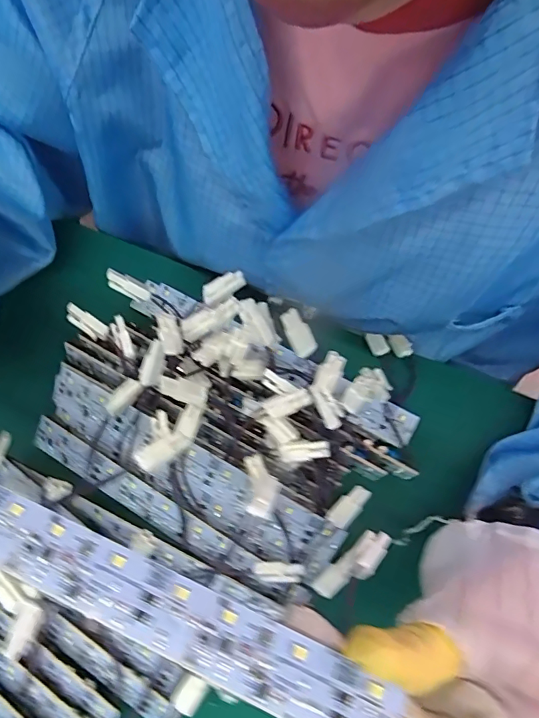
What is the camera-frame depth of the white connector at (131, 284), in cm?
26.6
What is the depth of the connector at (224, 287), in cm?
26.1
